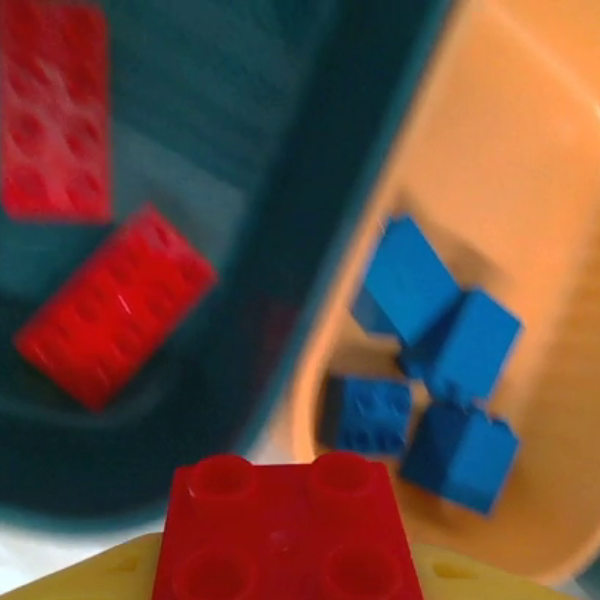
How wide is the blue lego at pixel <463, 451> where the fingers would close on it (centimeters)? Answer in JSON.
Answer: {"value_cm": 4.3}
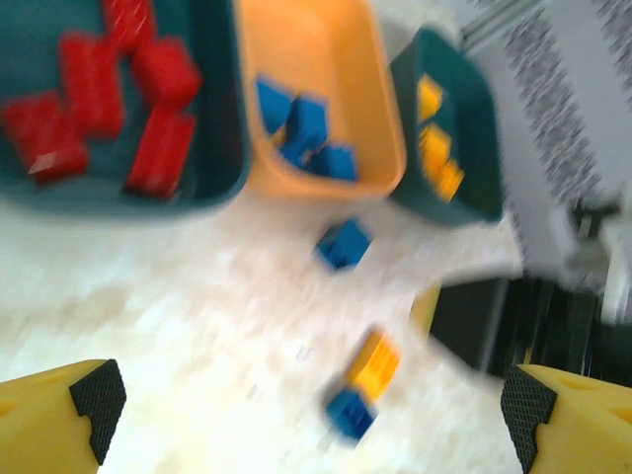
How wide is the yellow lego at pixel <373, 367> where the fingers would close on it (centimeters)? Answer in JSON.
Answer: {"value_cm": 3.7}
